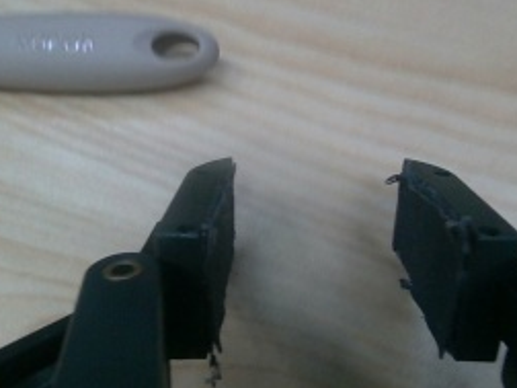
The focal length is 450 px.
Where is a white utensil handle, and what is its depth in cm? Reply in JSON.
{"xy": [48, 52], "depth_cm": 12.8}
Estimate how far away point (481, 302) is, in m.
0.07
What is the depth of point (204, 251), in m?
0.07
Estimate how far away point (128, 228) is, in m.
0.12
